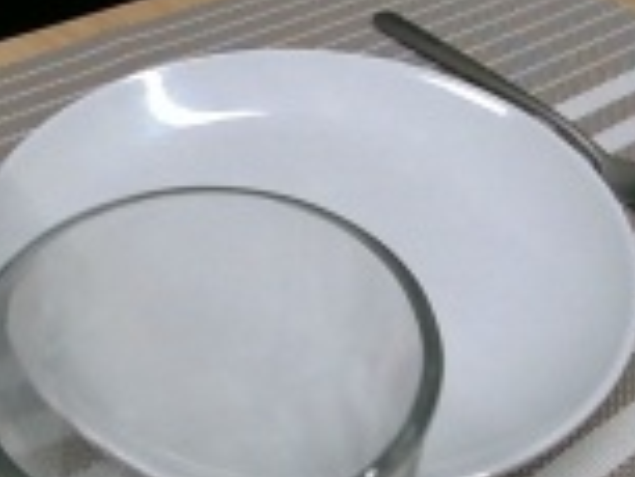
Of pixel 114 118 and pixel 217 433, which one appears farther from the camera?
pixel 114 118

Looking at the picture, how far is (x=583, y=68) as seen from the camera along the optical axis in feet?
1.283

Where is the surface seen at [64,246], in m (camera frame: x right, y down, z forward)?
(-0.038, 0.001, 0.133)

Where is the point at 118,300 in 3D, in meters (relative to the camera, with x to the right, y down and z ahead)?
(-0.033, 0.010, 0.146)

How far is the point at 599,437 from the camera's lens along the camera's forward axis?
24.5 centimetres

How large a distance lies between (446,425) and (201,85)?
0.556 feet

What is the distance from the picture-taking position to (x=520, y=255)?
0.288 meters

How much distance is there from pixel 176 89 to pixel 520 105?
0.134m

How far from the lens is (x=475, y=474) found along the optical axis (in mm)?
211

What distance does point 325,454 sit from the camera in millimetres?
159

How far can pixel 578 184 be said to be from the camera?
30.0cm

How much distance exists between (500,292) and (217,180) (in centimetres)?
10.3

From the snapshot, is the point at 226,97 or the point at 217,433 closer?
the point at 217,433

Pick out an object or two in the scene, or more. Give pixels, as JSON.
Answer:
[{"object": "glass", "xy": [209, 462]}]

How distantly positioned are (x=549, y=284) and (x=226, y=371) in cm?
14.6

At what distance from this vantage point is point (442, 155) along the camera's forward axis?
1.066ft

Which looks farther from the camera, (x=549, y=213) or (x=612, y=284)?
(x=549, y=213)

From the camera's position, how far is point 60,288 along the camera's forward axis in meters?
0.137
